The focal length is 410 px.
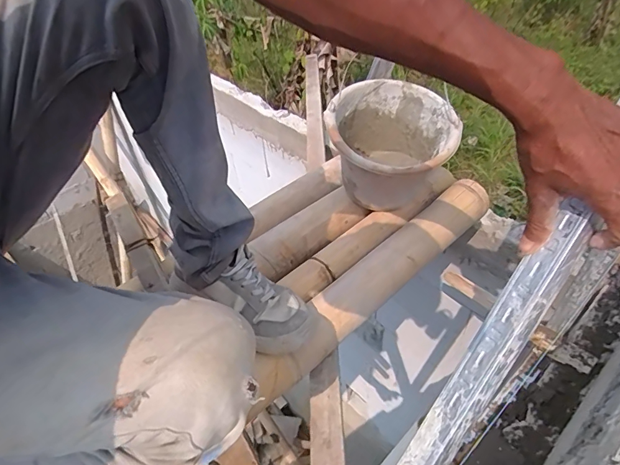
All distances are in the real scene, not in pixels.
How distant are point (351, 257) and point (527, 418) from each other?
0.40 meters

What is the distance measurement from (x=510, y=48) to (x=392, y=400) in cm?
195.2

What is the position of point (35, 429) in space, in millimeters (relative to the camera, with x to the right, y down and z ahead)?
(-194, 140, 304)

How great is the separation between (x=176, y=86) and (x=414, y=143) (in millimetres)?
534

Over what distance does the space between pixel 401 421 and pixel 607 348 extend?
1466 millimetres

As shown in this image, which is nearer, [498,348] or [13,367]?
[13,367]

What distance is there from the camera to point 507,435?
63.6cm

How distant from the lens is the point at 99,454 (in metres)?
0.33

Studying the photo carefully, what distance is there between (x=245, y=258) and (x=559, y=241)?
0.42 meters

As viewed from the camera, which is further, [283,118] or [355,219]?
[283,118]

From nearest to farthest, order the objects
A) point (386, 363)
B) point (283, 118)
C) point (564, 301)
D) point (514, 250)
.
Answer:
point (564, 301), point (514, 250), point (283, 118), point (386, 363)

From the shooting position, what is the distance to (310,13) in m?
0.28

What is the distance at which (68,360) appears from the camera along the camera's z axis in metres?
0.32

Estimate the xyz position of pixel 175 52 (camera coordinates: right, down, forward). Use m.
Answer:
(-0.133, -0.179, 0.420)

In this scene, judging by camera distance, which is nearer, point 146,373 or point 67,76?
point 146,373

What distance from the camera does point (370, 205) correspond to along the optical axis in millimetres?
805

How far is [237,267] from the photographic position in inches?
24.10

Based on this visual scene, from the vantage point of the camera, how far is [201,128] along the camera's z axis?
0.50 meters

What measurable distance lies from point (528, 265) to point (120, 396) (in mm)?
347

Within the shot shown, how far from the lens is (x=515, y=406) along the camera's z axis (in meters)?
0.68

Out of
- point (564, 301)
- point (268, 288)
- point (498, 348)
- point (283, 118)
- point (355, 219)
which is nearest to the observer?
point (498, 348)

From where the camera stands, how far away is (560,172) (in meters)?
0.30

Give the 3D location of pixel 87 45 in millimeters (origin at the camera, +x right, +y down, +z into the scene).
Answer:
(-201, -169, 386)
